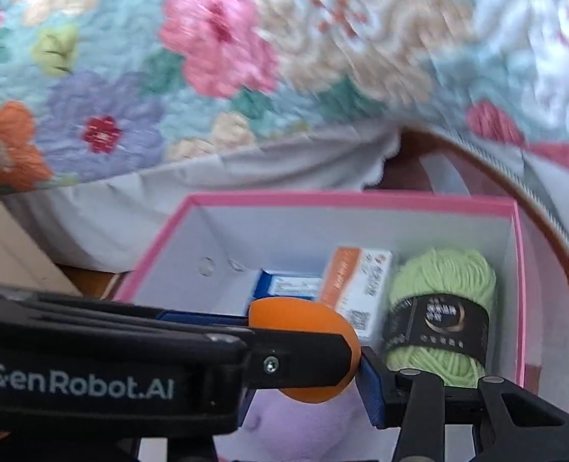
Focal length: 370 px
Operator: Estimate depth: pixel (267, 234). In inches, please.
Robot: 13.6 inches.
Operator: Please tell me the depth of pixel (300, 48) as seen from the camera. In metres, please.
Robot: 0.250 metres.
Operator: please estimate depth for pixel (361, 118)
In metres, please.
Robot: 0.298 metres.
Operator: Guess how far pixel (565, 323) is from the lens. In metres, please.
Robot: 0.228 metres.
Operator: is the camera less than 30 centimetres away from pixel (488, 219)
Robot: Yep.
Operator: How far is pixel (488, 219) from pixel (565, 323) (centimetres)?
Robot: 11.0 centimetres.
